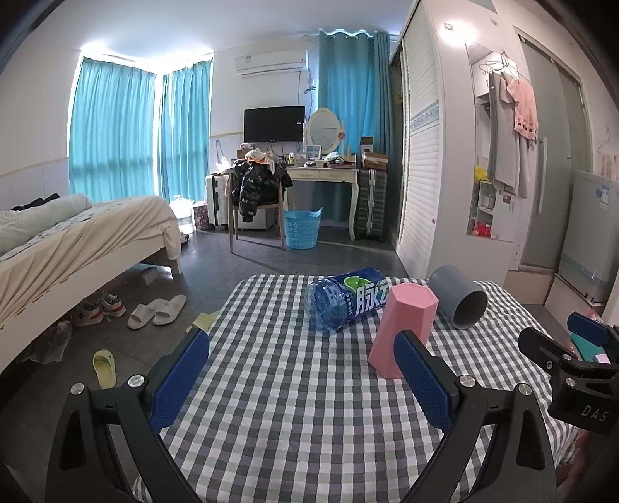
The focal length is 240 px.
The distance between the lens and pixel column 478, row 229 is 42 inches.
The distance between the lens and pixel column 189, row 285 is 58 inches.
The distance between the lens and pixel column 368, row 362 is 10 inches.
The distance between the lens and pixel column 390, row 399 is 8 inches.
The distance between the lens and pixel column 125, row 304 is 47 inches.
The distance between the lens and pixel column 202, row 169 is 115 inches.
